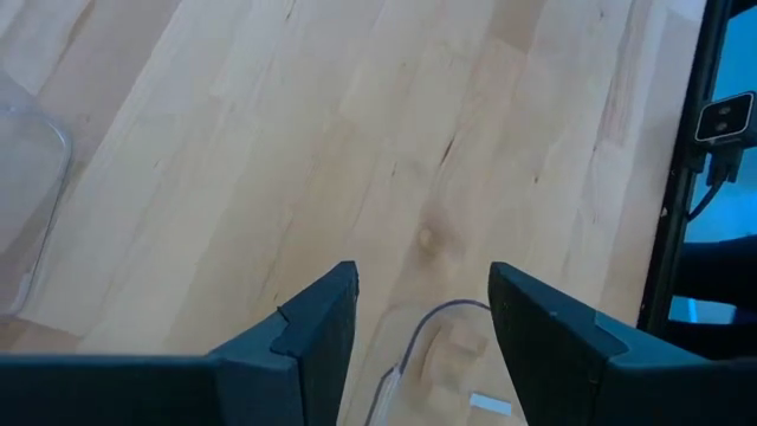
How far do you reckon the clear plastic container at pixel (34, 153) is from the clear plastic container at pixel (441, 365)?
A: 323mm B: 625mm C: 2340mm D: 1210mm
A
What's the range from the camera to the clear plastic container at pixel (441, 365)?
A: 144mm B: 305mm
B
